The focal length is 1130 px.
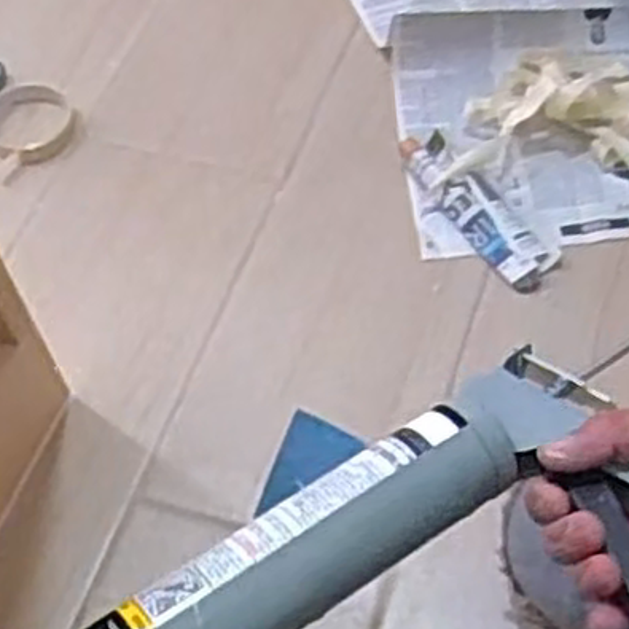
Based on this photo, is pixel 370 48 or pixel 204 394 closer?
pixel 204 394

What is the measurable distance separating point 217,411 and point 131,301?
0.129 m

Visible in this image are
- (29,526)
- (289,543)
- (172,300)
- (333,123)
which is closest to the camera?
(289,543)

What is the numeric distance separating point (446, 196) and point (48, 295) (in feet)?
1.124

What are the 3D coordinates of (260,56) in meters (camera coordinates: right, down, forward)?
(-0.052, -0.250, 1.111)

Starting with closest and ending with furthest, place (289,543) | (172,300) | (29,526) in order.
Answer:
(289,543)
(29,526)
(172,300)

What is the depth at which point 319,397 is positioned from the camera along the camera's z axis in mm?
890

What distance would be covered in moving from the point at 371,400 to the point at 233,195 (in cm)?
24.0

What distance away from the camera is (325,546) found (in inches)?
19.45

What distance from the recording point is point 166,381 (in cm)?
90.7

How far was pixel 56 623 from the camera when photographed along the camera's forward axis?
0.783 meters

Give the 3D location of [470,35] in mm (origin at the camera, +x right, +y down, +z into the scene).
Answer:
(147, -262, 1065)

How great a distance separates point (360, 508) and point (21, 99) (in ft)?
2.334

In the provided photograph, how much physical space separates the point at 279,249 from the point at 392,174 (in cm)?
12.7

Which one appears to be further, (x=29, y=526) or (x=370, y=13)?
(x=370, y=13)

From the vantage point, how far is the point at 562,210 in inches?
38.30

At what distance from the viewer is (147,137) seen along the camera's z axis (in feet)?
3.465

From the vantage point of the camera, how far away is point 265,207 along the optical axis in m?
0.999

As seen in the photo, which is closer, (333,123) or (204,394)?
(204,394)

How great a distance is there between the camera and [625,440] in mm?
507

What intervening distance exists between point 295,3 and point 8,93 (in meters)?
0.299

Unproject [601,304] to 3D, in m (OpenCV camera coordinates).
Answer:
(0.235, -0.008, 0.914)

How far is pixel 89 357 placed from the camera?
36.14 inches
